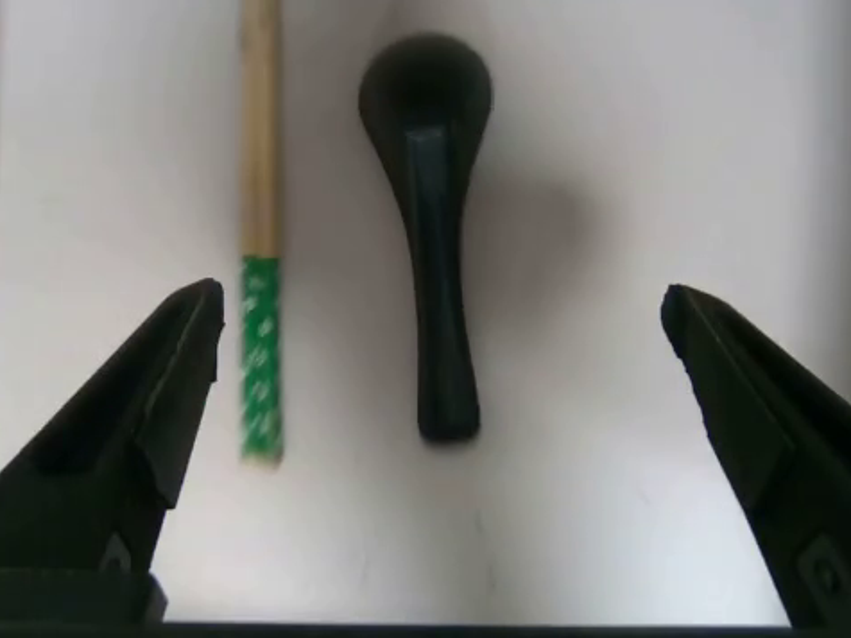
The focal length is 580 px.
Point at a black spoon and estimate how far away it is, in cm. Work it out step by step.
Pixel: (436, 206)
Edge pixels: (425, 34), (425, 439)
Size in pixels = 439 − 34 = 405 px
Actual size ≈ 14.0 cm
Distance from the camera = focal length × actual size / size in pixels = 580 × 14.0 / 405 = 20.0 cm
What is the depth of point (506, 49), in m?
0.208
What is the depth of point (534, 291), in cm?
21.0
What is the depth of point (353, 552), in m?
0.212
